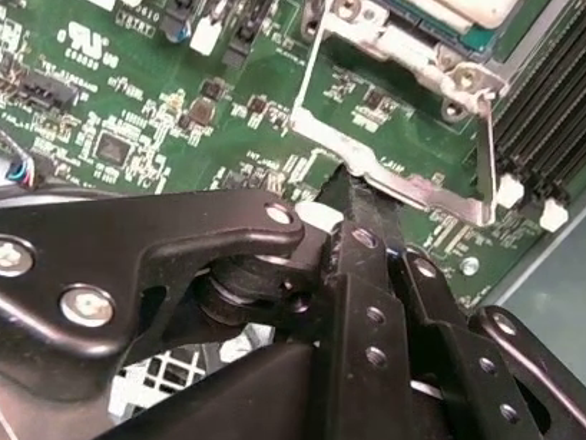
> what depth is pixel (503, 416) at
Answer in mm.
81 millimeters
> Along the camera's depth axis, how much farther is pixel (427, 7) than pixel (32, 361), in mm?
109 millimeters
> Let me know the depth of pixel (142, 208). Answer in mm.
95 millimeters
> Which one's further back, pixel (464, 280) or pixel (416, 136)?
pixel (464, 280)
> Determine the distance from pixel (32, 361) to pixel (410, 69). Answer in mm.
155 millimeters
> Next, the distance between pixel (416, 136) and pixel (427, 7). Answer in mm.
46 millimeters
> Find the real distance, not the image one, between pixel (142, 208) and pixel (503, 416). Answer in mm.
65 millimeters
